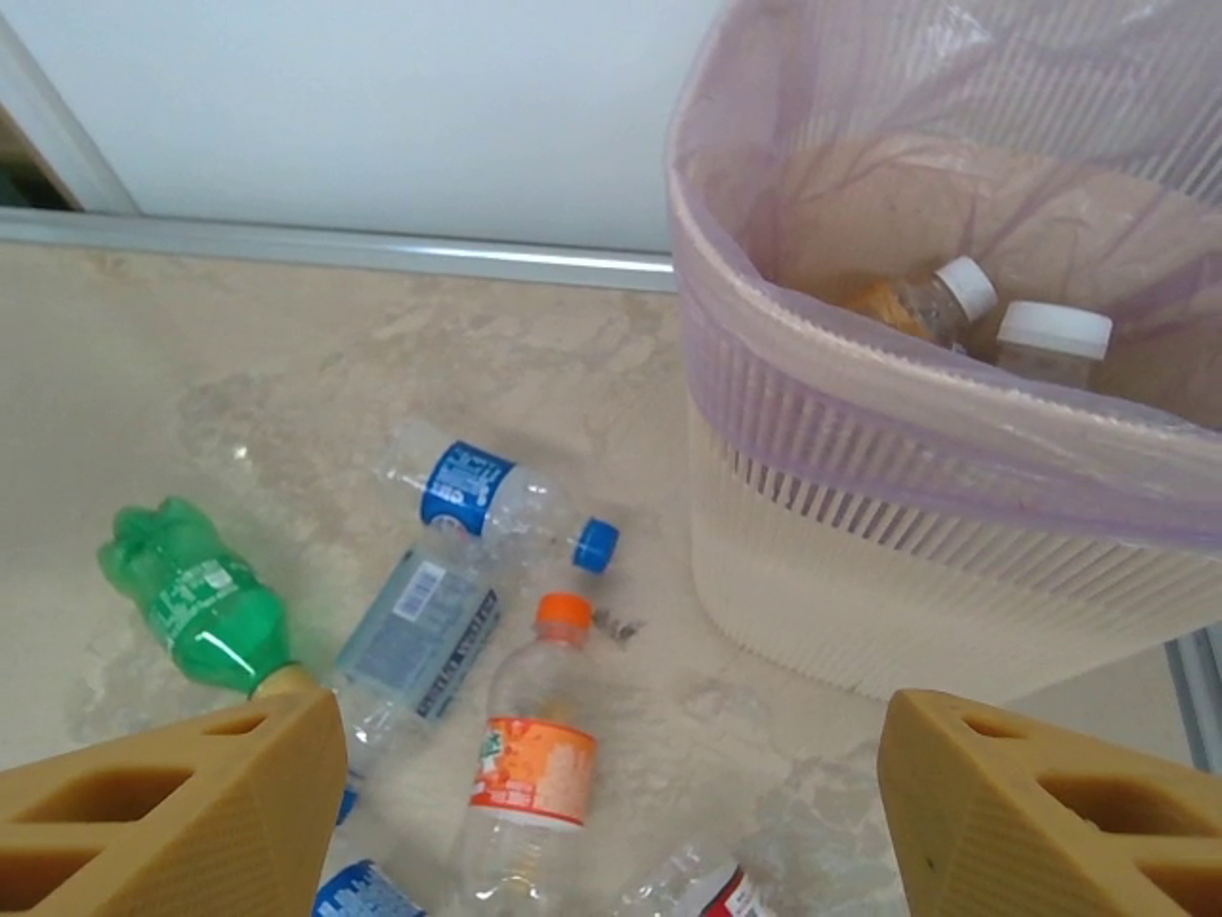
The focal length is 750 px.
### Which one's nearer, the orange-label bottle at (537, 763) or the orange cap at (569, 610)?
The orange-label bottle

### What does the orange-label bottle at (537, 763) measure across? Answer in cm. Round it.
5 cm

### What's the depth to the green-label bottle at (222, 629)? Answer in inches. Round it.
16 in

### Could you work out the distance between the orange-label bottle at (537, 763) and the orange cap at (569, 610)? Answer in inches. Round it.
3 in

